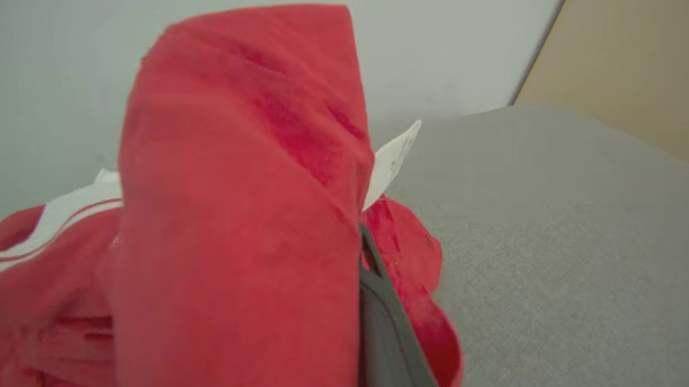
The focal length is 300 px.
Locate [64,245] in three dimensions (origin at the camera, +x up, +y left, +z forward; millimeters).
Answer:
(-19, 104, 105)

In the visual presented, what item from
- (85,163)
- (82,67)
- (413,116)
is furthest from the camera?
(413,116)

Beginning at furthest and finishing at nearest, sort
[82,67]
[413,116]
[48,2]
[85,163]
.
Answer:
[413,116] > [85,163] > [82,67] > [48,2]

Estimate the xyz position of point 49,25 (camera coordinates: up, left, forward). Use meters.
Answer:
(0.190, 0.332, 0.324)

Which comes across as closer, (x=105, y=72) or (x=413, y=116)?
(x=105, y=72)

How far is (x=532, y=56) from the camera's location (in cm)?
90.2

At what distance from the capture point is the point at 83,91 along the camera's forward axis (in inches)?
14.76

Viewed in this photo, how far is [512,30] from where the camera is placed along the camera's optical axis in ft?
2.579

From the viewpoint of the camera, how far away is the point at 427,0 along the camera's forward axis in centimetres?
58.8

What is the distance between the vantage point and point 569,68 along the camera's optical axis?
771 millimetres

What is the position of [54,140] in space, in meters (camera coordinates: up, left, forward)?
(0.071, 0.385, 0.383)

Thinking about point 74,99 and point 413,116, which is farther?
point 413,116

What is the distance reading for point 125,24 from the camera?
36.4 centimetres

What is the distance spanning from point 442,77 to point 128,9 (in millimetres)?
625

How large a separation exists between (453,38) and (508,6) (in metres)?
0.190

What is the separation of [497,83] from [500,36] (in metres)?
0.148

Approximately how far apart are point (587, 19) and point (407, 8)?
1.562ft

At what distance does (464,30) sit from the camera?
0.687m

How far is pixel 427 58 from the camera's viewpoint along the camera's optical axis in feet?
2.214

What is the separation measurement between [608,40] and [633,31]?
50mm

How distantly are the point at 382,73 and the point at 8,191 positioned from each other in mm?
635

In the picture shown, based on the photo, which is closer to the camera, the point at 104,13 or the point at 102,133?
the point at 104,13

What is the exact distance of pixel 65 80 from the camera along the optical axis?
35.8cm
